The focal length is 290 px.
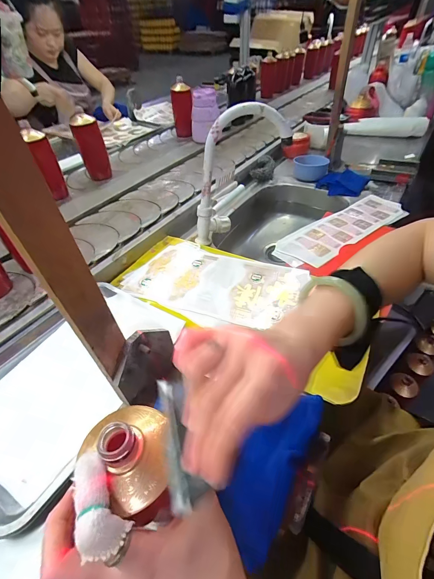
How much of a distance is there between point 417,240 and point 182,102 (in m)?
1.090

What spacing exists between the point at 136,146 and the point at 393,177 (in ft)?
3.043

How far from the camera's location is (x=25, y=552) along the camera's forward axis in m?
0.323

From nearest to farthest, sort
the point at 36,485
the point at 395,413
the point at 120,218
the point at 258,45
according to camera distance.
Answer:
the point at 36,485 → the point at 395,413 → the point at 120,218 → the point at 258,45

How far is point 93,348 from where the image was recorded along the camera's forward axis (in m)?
0.313

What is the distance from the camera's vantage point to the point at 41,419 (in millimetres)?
413

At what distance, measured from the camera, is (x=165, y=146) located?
3.835 ft

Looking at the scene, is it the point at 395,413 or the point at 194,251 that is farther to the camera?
the point at 194,251

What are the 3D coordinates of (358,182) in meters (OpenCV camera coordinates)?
(0.439, -0.330, 0.887)

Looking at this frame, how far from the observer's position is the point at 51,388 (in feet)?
1.466

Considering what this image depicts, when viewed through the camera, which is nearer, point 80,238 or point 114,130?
point 80,238

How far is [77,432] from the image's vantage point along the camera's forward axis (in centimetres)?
39.1

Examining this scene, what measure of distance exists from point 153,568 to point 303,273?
1.692 ft

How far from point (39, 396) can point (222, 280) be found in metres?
0.371

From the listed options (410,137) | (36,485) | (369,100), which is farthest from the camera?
(369,100)

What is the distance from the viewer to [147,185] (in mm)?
909

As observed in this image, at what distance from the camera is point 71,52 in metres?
1.430

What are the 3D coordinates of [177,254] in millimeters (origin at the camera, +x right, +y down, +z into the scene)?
(-92, -82, 678)

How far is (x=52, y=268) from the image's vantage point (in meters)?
0.241

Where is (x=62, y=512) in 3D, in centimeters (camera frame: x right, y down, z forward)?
(-11.0, 15.8, 20.4)

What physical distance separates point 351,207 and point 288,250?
26.8 centimetres

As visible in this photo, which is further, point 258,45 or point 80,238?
point 258,45
